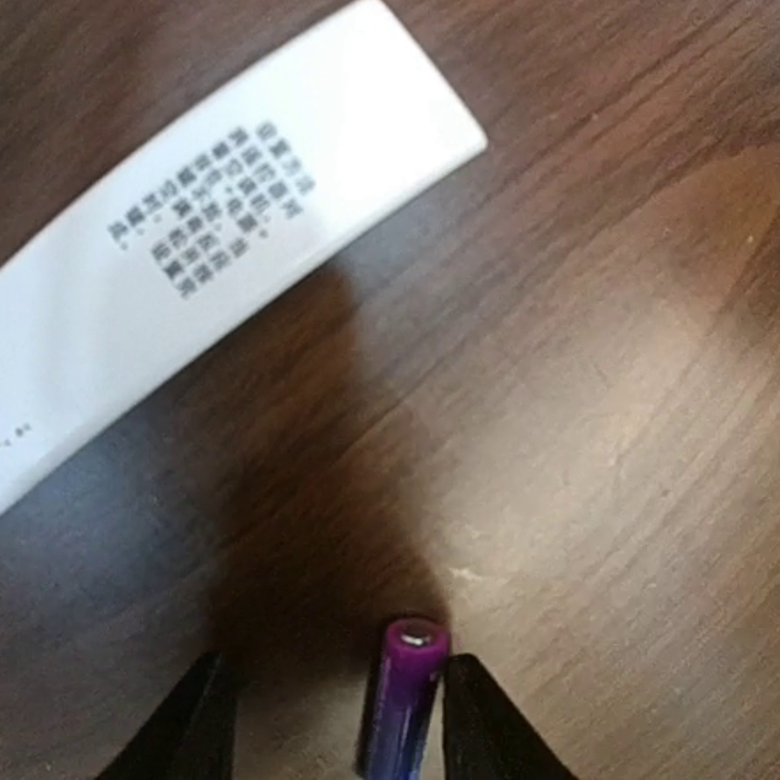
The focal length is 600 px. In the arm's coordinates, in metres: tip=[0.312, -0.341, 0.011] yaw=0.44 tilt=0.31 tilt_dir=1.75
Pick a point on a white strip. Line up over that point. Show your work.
White strip: at (335, 130)
Going straight down, the gripper lands at: (336, 672)
Gap right in the picture: about -0.001 m
Gap up in the picture: about 0.088 m
Picture right, in the arm's axes = (cos(yaw), sin(yaw)) = (cos(0.44), sin(0.44)) = (0.905, 0.426)
Picture up, in the arm's axes = (-sin(yaw), cos(yaw)) = (-0.426, 0.905)
Move = gap right * picture right + gap up * picture up = -0.001 * (0.905, 0.426) + 0.088 * (-0.426, 0.905) = (-0.038, 0.079) m
Target = tip + move = (0.312, -0.341) + (-0.038, 0.079) = (0.274, -0.262) m
Distance to move = sqrt((-0.038)^2 + 0.079^2) = 0.088 m
Already lined up (within 0.02 m)? 0.088 >= 0.02, so no
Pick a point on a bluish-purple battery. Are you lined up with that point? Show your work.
Bluish-purple battery: at (416, 646)
Going straight down, the gripper lands at: (336, 672)
Gap right in the picture: about 0.013 m
Gap up in the picture: about 0.009 m
Picture right, in the arm's axes = (cos(yaw), sin(yaw)) = (cos(0.44), sin(0.44)) = (0.905, 0.426)
Picture up, in the arm's axes = (-sin(yaw), cos(yaw)) = (-0.426, 0.905)
Move = gap right * picture right + gap up * picture up = 0.013 * (0.905, 0.426) + 0.009 * (-0.426, 0.905) = (0.008, 0.014) m
Target = tip + move = (0.312, -0.341) + (0.008, 0.014) = (0.320, -0.327) m
Distance to move = sqrt(0.008^2 + 0.014^2) = 0.016 m
Lined up (within 0.02 m)? 0.016 < 0.02, so yes
